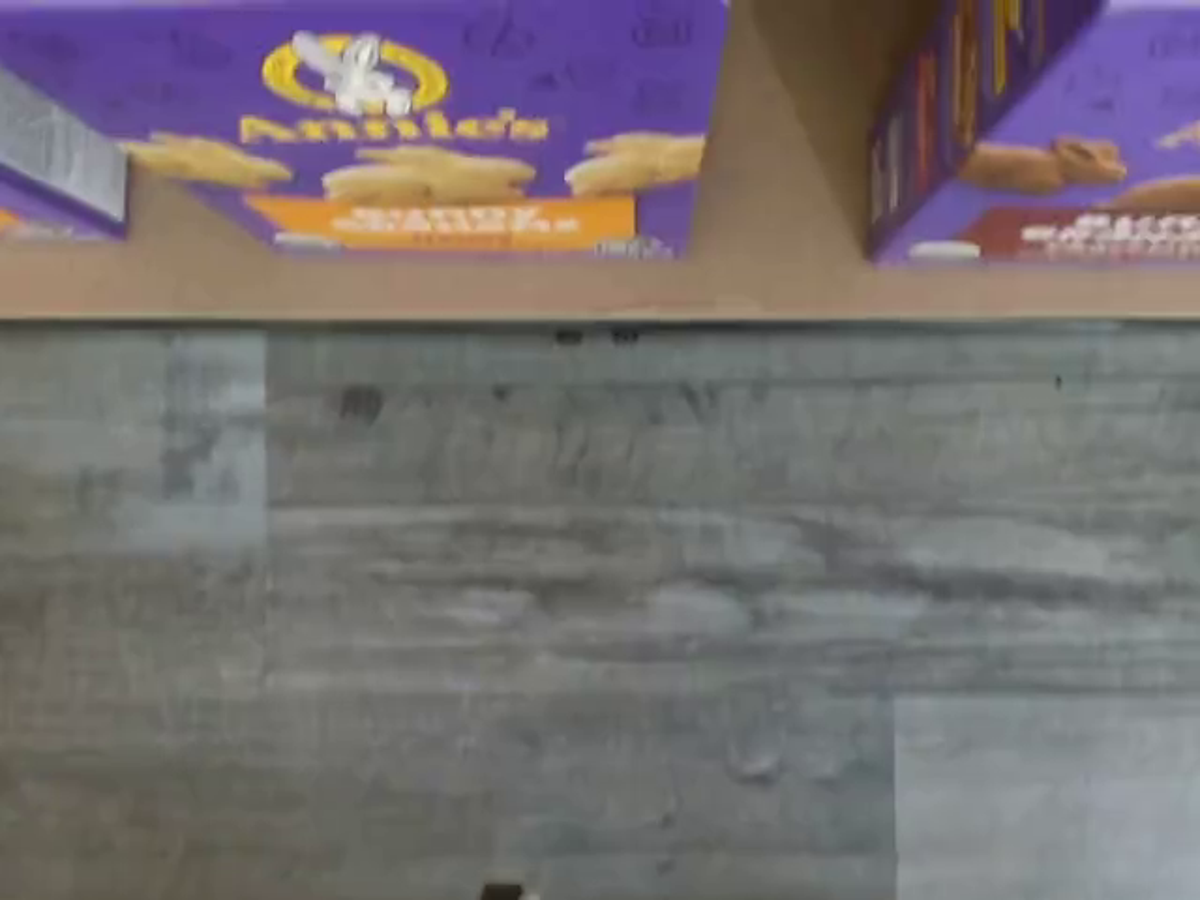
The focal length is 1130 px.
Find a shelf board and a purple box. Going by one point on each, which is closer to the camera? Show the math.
Shelf board: pixel (777, 254), depth ≈ 38.1 cm
Purple box: pixel (426, 126), depth ≈ 24.0 cm
Comparison: 24.0 < 38.1
Closer: purple box
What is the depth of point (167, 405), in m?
0.454
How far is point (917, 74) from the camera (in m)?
0.314
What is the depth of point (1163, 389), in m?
0.445
